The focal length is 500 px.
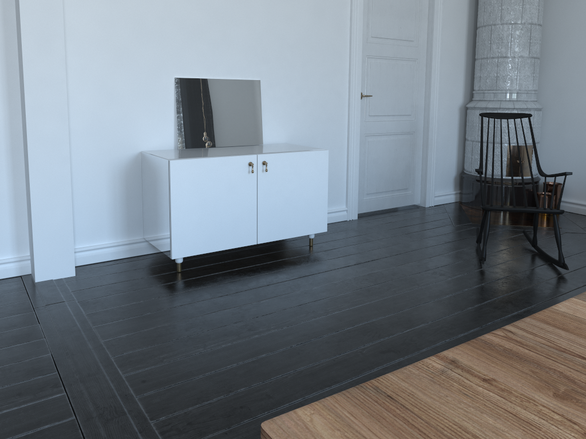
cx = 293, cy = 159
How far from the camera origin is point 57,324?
2449mm

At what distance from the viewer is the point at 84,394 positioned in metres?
1.89

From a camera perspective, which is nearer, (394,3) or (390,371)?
(390,371)

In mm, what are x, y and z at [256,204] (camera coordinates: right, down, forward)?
(-244, 301, 3380)

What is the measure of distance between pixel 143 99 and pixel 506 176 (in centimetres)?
348

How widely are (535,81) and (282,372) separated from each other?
13.4 ft

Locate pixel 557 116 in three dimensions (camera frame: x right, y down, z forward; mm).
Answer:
(2652, -427, 5049)

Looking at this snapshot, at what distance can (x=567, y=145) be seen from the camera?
4987 millimetres

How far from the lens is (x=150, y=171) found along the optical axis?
332cm

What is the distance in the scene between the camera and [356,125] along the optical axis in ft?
14.8

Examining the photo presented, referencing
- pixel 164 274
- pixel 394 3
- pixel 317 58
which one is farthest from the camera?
pixel 394 3

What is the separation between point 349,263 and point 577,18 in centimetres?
344

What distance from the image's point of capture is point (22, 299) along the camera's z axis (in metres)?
2.76

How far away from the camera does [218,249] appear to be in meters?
3.26

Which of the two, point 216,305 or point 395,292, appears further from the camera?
point 395,292

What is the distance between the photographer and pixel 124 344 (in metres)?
2.28

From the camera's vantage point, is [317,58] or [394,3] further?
[394,3]

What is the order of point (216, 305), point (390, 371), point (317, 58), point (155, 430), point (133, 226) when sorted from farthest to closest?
point (317, 58), point (133, 226), point (216, 305), point (390, 371), point (155, 430)

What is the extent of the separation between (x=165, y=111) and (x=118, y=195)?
2.17 ft

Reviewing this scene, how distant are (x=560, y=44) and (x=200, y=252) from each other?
4.08 m

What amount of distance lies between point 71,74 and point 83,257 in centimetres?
119

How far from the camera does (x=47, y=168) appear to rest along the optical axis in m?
2.97

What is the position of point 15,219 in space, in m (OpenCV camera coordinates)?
(-1.69, 0.37, 3.08)
